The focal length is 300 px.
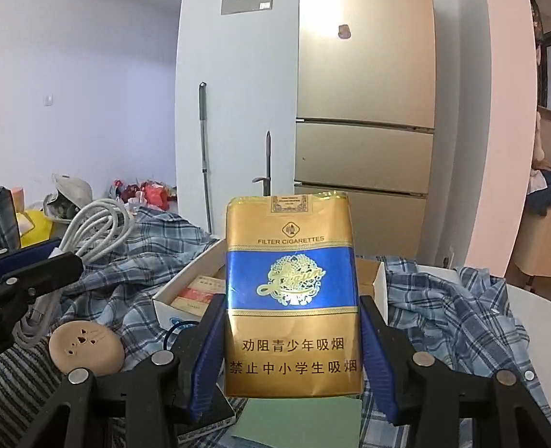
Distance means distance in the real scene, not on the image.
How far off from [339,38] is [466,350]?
1.056 meters

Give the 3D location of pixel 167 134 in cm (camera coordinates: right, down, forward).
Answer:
(-134.0, -109.3, 337.9)

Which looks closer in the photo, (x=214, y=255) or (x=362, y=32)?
(x=214, y=255)

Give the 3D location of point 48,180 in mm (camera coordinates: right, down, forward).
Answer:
(-2002, -382, 2029)

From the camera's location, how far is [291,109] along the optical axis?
1.547m

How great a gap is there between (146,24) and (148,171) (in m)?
1.761

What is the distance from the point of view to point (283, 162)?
1.659 metres

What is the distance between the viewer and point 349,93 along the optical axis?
97.4 cm

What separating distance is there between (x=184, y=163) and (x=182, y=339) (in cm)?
190.2

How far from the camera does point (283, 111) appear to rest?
61.50 inches

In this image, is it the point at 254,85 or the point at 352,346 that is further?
the point at 254,85

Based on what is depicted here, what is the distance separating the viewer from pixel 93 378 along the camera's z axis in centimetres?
6.4

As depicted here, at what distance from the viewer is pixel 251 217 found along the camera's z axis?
0.412ft

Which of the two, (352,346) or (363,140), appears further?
(363,140)

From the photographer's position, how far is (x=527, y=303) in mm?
328

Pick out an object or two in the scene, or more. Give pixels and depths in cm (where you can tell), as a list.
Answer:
- green card (305, 429): 18.8 cm
- cable (98, 231)
- soft gold-and-blue cigarette pack (293, 289): 10.9 cm

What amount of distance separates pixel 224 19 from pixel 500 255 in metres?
1.948

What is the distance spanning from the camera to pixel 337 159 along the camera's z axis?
106.6 cm
